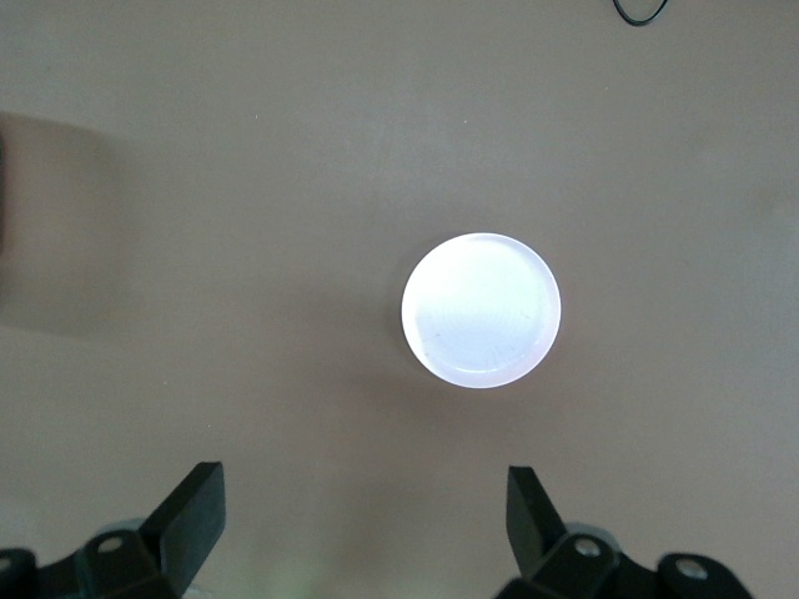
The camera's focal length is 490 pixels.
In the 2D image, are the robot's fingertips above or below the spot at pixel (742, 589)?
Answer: above
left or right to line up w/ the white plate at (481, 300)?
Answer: right
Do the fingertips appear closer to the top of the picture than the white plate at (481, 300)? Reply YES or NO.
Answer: NO
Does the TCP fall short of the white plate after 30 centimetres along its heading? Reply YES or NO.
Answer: YES
